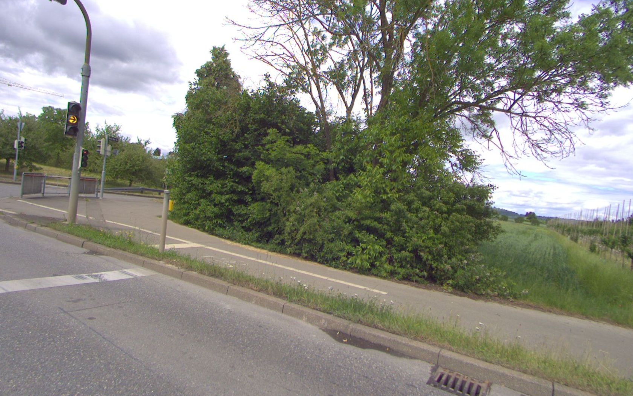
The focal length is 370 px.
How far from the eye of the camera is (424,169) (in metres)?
11.5

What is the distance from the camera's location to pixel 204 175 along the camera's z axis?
1437 centimetres

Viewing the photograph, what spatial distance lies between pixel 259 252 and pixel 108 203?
11.8 m

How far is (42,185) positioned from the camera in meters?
16.8

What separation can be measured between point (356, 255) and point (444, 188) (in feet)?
10.8

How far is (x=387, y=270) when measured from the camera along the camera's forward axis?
999cm

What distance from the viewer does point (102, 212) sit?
14653mm

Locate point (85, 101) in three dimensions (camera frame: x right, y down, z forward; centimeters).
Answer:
(-602, -241, 944)

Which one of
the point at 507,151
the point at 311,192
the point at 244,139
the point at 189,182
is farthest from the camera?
the point at 189,182

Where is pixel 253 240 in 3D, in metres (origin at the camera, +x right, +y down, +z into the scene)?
(-2.10, 1.36, 12.32)

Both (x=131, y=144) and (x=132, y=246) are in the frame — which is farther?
(x=131, y=144)

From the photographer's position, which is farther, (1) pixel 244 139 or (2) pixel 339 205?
(1) pixel 244 139

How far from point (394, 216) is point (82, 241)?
760cm

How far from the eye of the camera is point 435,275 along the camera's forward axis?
1020cm

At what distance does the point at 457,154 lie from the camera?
11.4 m

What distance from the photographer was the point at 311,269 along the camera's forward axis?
9.56 m

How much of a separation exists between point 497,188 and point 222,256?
25.2 ft

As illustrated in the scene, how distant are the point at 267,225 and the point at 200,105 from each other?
5.70m

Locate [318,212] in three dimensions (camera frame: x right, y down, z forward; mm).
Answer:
(39, 423, 11236)

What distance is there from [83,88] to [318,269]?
7.57 metres

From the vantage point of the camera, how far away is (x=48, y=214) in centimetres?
1153

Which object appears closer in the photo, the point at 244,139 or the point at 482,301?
the point at 482,301

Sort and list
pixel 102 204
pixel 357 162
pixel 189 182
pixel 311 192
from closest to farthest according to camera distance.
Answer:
pixel 311 192 < pixel 357 162 < pixel 189 182 < pixel 102 204
